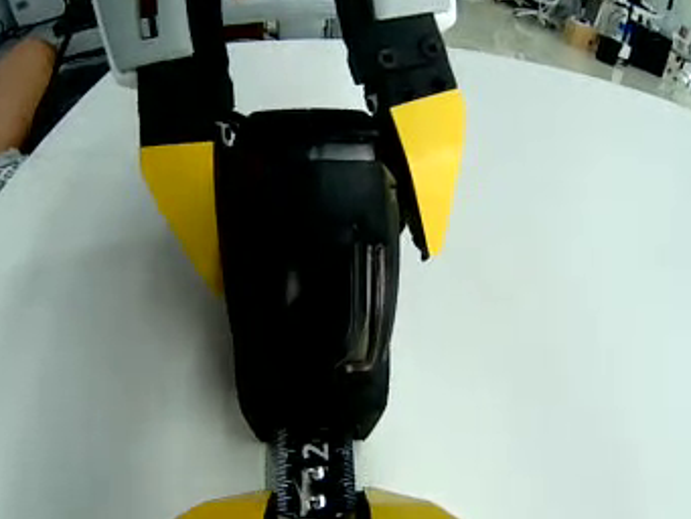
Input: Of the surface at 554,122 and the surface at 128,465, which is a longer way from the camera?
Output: The surface at 554,122
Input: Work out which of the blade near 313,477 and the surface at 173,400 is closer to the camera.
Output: The blade near 313,477
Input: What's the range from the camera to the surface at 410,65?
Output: 4.1 in
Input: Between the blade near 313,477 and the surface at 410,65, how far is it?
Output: 4.5 in
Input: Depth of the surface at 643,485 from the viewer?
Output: 4.8 in
